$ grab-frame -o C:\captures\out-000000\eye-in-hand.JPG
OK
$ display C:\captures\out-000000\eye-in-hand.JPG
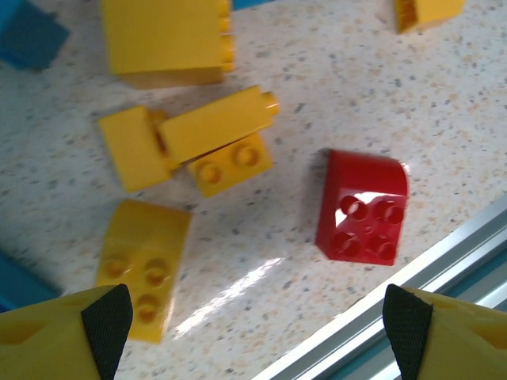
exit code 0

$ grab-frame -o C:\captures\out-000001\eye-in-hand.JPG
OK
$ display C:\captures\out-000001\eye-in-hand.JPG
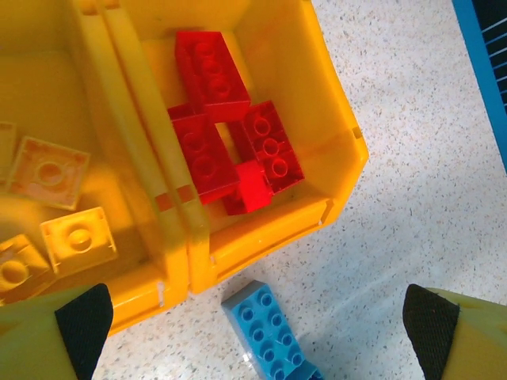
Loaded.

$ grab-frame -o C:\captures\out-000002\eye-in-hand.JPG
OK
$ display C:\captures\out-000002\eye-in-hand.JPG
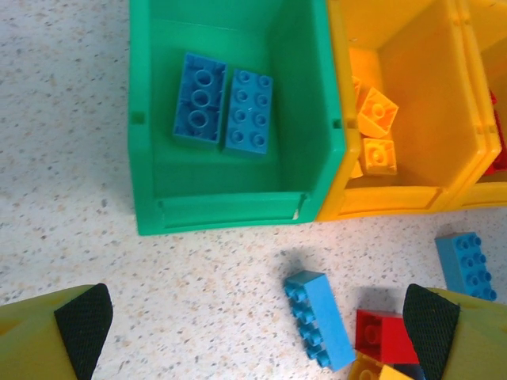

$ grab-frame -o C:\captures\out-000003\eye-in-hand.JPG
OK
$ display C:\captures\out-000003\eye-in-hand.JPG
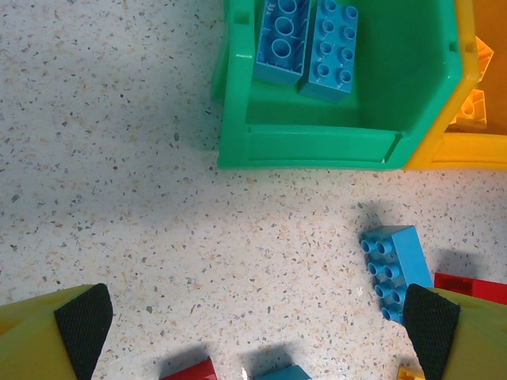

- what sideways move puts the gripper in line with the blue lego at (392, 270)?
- right by 8.4 centimetres
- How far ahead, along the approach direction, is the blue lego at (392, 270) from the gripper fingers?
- 8.1 centimetres
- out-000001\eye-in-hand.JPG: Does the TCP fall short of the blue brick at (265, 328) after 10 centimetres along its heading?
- no
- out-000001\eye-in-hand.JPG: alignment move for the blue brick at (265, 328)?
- right by 0.6 centimetres, down by 10.6 centimetres
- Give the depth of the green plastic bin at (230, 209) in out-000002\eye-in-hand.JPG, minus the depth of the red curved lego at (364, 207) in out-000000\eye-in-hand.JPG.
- 6.5 centimetres
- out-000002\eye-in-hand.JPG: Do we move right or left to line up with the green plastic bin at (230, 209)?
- left
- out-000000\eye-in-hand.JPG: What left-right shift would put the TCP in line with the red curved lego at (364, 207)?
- right by 4.5 centimetres
